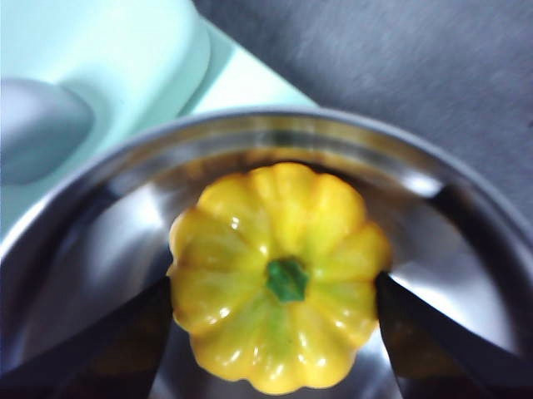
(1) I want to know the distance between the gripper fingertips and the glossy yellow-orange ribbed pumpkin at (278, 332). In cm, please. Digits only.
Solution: 1.4
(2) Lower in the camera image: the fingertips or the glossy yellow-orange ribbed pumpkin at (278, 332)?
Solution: the glossy yellow-orange ribbed pumpkin at (278, 332)
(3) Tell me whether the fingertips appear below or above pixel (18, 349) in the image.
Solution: above
